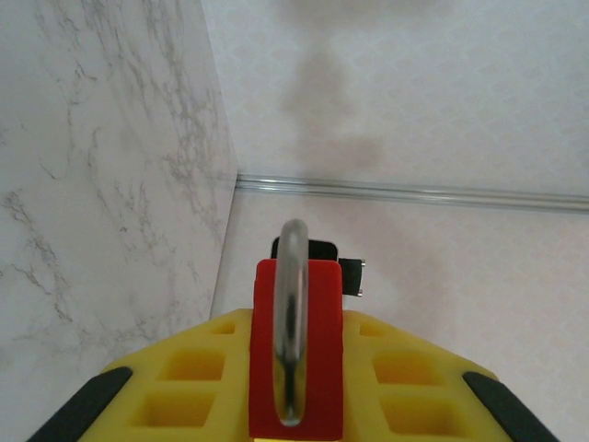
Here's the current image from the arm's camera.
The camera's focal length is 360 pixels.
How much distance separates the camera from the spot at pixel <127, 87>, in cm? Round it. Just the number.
36
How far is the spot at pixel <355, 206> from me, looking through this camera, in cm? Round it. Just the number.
93
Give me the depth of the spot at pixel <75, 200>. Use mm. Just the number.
295
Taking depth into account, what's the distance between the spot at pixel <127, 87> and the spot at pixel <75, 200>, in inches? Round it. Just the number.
5
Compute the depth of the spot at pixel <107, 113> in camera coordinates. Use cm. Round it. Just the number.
33
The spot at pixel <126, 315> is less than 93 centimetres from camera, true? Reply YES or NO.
YES
